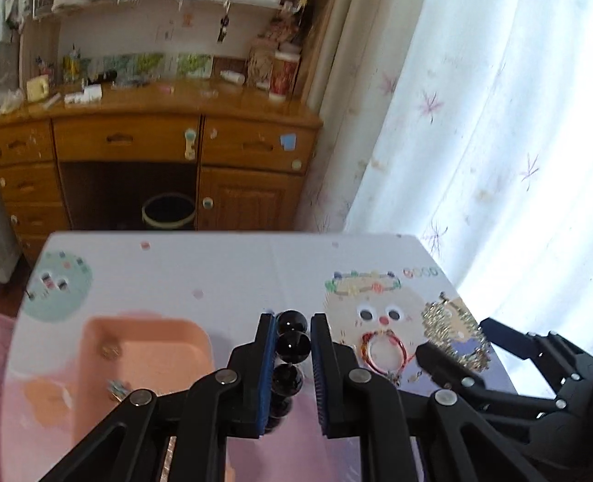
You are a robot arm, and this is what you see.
[request] Not the pixel distance, the real one: how far is the pink box near [154, 360] from pixel [146, 54]?
[reply] 126.4 cm
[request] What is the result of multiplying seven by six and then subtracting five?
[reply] Thirty-seven
[request] Answer this for the image: the pink box near [154, 360] closer to the camera than pixel [89, 79]? True or false?
[reply] true
[request] Estimate the true distance between pixel [413, 262] and pixel [269, 222].
[reply] 60.3 cm
[request] For pixel [173, 302] and pixel [413, 262], whose distance to the camera is larger?
[reply] pixel [413, 262]
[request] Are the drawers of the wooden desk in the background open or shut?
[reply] Shut
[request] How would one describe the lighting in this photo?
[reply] Bright light comes through the pale curtain on the right, while the area beneath the desk is dark.
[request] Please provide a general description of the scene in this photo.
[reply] A black robotic gripper is positioned over a light table with cartoon designs, on which lie a shallow peach-coloured container and several pieces of jewellery. A string of shiny black beads is visible between the gripper's fingers. Behind the table are a wooden desk with drawers and a pale curtain with a star-like pattern.
